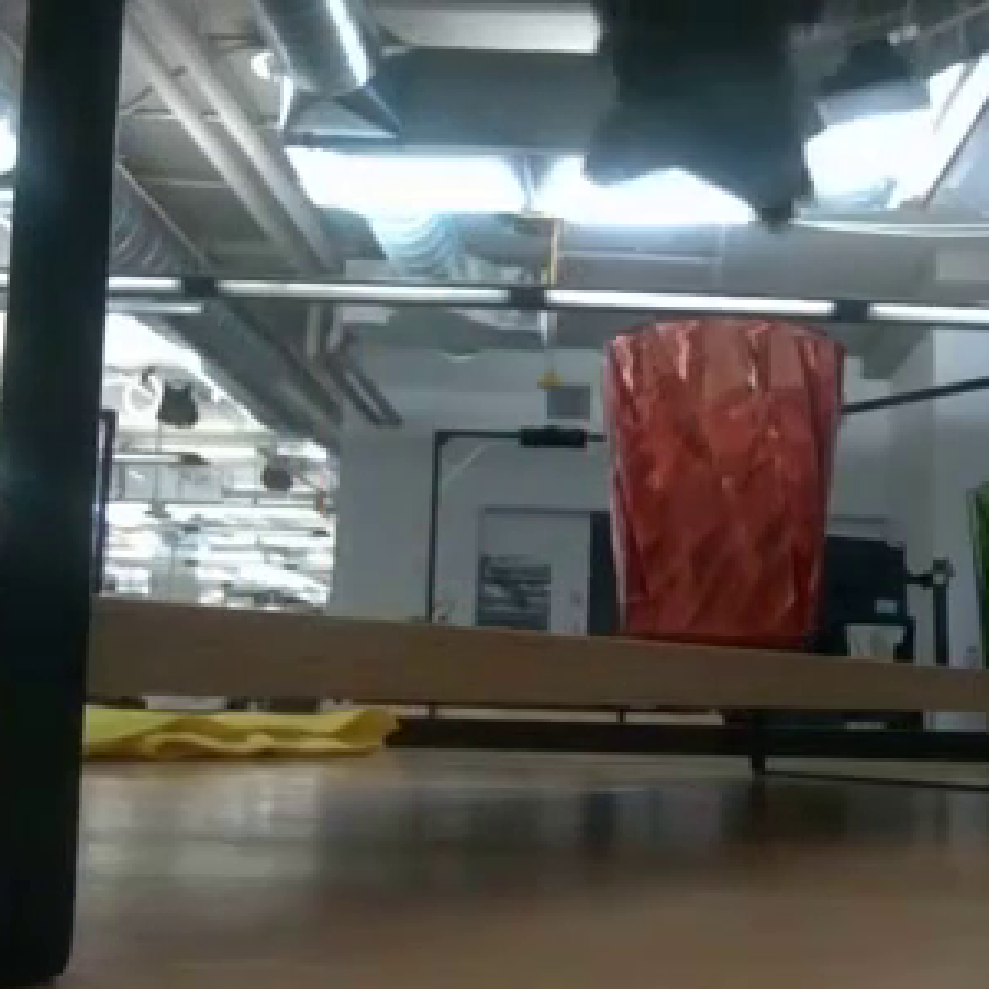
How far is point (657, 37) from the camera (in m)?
0.429
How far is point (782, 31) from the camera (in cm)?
40.9
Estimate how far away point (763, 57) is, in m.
0.413
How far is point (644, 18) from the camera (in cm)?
43.8
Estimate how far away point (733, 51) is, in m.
0.411
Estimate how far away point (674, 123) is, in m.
0.438
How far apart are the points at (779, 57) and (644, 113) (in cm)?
5.9
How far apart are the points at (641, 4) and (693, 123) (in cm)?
4.8
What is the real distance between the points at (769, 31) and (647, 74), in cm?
5.9
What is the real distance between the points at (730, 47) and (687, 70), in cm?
2.1
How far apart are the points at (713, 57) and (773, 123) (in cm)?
3.3
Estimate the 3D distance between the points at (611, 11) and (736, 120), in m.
0.073
